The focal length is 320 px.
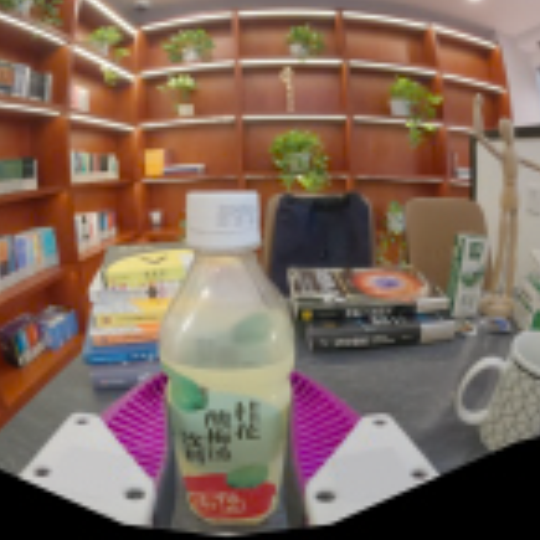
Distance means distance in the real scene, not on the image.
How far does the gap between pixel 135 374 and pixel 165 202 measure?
2.388 m

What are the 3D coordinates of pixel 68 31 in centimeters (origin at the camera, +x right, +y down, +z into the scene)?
(-113.4, -137.9, 122.2)

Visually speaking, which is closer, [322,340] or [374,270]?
[322,340]

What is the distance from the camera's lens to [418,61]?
207.2 cm

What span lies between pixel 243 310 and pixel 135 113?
8.413ft

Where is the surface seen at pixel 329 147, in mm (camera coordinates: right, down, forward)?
(470, -914, 2314)

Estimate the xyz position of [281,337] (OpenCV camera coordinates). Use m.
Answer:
(0.005, 0.026, 0.126)

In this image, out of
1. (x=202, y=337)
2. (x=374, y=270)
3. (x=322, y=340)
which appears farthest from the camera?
(x=374, y=270)

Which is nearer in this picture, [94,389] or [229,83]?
[94,389]

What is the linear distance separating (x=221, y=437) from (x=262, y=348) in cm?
4.7

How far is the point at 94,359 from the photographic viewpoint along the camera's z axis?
1.032 ft

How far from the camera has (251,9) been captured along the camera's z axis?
1865 millimetres

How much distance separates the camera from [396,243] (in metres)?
2.233

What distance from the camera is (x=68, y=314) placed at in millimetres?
1642

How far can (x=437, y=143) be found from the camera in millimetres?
2197

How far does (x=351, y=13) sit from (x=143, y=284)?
254.5 centimetres

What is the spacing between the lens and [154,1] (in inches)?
69.89

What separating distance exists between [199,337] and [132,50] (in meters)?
2.783

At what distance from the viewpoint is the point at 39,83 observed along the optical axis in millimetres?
1207

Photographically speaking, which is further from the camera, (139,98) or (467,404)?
(139,98)

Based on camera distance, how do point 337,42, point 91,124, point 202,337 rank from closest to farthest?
point 202,337 → point 91,124 → point 337,42

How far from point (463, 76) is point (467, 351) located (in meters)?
2.647

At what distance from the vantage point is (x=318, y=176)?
2.136 metres
